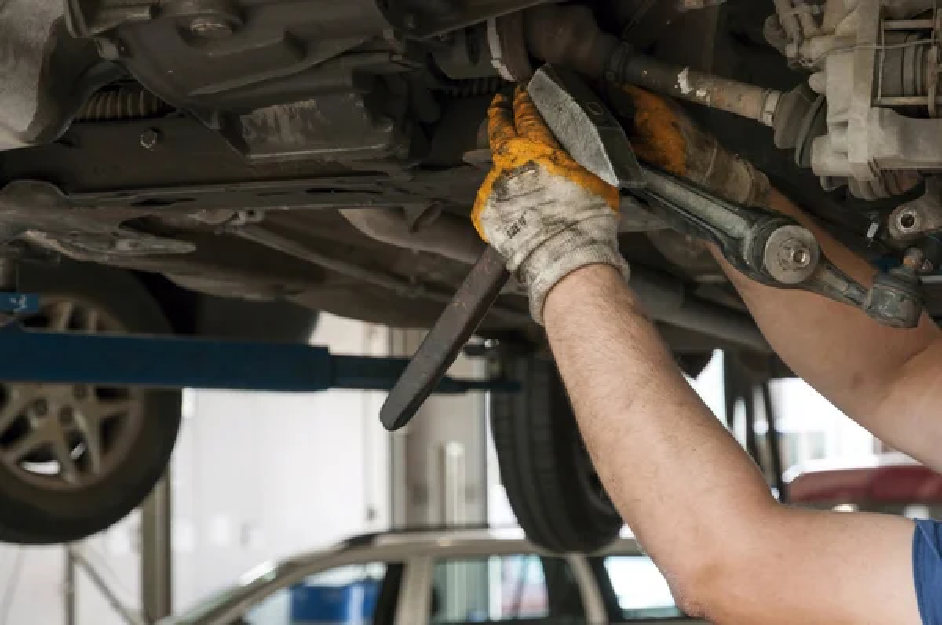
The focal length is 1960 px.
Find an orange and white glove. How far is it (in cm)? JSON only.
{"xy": [544, 203], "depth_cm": 160.0}
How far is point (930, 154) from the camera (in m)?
1.516
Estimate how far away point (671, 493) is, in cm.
152.3
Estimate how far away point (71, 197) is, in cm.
194.5
